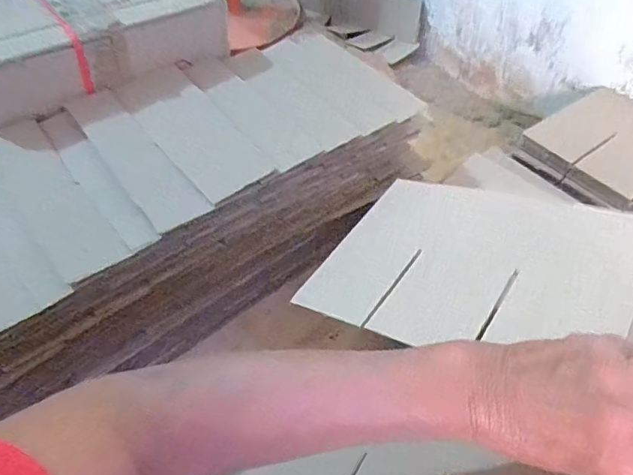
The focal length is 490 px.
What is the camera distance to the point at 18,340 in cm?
37.2

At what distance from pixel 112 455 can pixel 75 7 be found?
42.6cm

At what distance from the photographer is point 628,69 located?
28.17 inches

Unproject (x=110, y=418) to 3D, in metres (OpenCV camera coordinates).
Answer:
(-0.113, 0.099, 0.259)

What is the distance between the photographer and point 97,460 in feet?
0.803

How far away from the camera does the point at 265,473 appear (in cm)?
43.8

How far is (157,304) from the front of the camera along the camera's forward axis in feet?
1.525

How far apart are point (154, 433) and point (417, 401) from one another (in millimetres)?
148

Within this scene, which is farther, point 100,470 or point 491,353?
point 491,353

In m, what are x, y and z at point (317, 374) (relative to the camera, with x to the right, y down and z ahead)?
(0.001, 0.078, 0.273)

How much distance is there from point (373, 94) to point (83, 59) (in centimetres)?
30.3

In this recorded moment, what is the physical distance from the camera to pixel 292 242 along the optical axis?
57.1cm

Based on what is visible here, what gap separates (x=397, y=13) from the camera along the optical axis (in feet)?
3.234

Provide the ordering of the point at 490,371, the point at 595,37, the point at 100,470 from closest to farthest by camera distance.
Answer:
1. the point at 100,470
2. the point at 490,371
3. the point at 595,37

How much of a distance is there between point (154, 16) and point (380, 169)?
0.301 metres

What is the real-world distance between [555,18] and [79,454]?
0.832 meters

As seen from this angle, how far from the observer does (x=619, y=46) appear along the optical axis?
28.01 inches

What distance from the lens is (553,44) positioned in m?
0.778

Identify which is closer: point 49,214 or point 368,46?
point 49,214

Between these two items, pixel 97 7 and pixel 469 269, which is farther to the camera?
pixel 97 7

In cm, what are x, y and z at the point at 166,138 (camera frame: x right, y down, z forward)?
(-14.6, -9.6, 47.2)

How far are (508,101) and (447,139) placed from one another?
14.3 centimetres

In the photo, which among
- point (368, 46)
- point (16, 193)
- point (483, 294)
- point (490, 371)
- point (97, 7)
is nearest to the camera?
point (490, 371)
